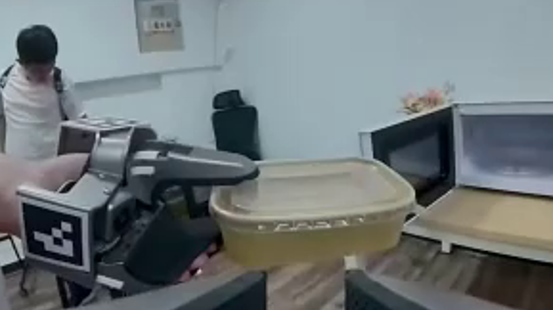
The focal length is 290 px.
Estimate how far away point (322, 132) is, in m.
2.238
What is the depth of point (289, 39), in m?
2.285
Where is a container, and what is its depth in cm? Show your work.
Pixel: (309, 205)
Edge pixels: (216, 222), (414, 196)
Span in pixels = √((414 − 216)² + (222 − 196)²) = 200 px
Real span ≈ 15.4 cm
Depth = focal length × real span / span in pixels = 290 × 15.4 / 200 = 22.3 cm
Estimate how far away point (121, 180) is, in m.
0.192
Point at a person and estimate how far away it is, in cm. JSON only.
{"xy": [37, 87], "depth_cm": 101.4}
